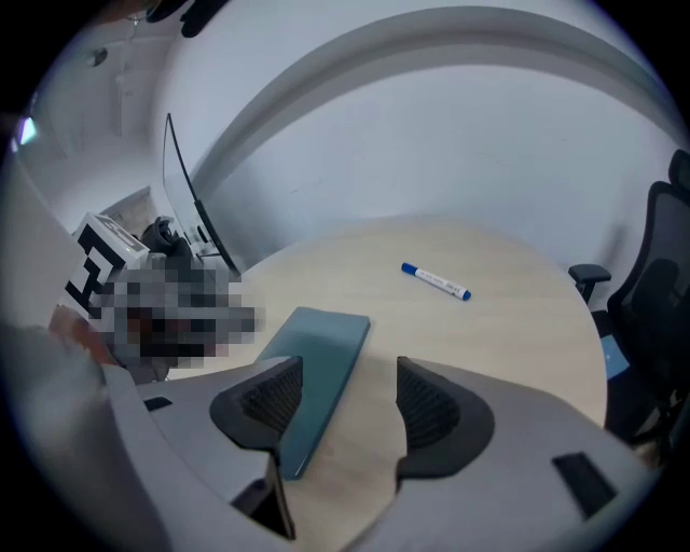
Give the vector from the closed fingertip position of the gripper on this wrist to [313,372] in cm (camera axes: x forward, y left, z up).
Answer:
(8.6, 3.6, -7.3)

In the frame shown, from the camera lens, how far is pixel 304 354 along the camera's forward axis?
0.221 meters

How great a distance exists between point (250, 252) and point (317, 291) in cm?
135.6

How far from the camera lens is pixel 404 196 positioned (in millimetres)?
653

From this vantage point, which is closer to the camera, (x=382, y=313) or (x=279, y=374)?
(x=279, y=374)

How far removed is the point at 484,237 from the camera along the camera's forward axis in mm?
363

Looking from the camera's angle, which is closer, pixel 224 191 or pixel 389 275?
pixel 389 275

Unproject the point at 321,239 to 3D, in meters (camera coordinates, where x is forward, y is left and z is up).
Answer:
(0.692, 0.106, 0.157)

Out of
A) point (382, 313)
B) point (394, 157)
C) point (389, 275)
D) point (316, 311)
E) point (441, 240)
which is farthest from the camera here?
point (394, 157)

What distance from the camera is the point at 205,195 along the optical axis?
1.208 metres

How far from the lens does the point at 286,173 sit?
0.800 meters

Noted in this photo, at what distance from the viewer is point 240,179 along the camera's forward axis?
94.7 cm

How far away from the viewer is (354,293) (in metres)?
0.323

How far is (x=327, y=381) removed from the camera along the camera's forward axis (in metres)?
0.178

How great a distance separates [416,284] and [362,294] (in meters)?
0.105

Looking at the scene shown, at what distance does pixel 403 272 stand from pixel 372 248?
0.165 metres

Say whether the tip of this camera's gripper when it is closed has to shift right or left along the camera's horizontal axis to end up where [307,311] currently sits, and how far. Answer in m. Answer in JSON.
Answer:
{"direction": "left", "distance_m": 0.067}

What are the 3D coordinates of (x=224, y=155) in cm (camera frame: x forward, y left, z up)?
(86.5, 89.2, 88.4)

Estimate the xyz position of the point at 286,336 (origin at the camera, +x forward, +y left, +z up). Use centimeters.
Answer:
(26.1, 10.3, -10.4)

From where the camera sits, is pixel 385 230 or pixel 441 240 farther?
pixel 385 230

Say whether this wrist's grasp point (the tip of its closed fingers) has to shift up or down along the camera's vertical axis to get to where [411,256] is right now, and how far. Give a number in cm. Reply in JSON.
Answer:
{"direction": "up", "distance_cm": 10.2}

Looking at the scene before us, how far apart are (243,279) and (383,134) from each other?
817 mm

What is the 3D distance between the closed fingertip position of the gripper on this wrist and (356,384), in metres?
0.104

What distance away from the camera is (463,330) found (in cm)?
18.8

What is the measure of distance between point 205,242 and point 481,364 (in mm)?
1232

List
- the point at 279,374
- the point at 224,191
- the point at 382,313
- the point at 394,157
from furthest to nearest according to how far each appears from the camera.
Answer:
the point at 224,191, the point at 394,157, the point at 382,313, the point at 279,374

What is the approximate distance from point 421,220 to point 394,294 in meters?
0.439
